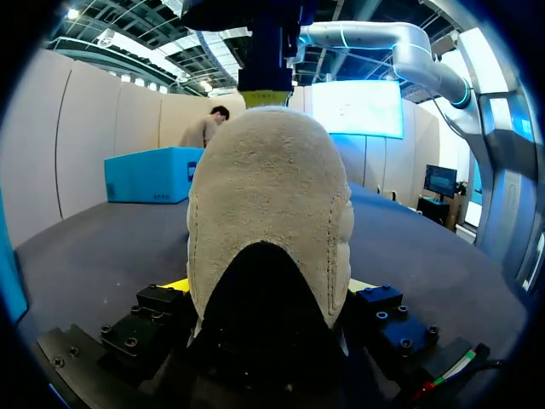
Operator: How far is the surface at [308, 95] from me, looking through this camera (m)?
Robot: 1.994 meters
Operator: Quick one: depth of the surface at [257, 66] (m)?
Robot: 0.072 meters
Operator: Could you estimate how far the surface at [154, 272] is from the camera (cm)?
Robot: 15.1 centimeters
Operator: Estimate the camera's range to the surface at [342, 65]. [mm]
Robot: 3250 millimeters
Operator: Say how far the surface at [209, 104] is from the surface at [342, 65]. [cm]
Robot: 356.2 centimeters
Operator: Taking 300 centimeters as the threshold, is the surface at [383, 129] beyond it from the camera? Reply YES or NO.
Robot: NO
